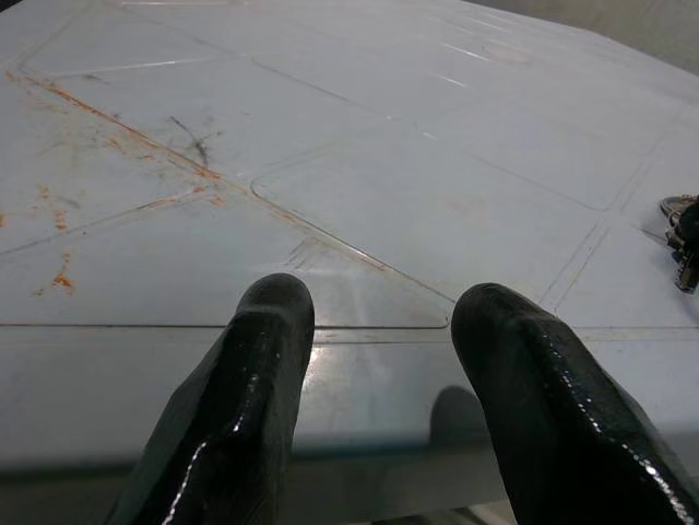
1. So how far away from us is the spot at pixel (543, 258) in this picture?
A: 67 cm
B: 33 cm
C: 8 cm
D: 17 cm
D
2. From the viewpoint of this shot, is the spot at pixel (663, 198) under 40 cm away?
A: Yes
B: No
A
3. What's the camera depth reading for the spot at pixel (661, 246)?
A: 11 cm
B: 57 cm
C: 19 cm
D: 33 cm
C
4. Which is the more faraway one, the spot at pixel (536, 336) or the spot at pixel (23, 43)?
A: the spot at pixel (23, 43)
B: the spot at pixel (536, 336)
A
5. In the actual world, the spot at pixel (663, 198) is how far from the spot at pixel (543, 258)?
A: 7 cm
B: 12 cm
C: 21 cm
B
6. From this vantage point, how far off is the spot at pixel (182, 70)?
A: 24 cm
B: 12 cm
A
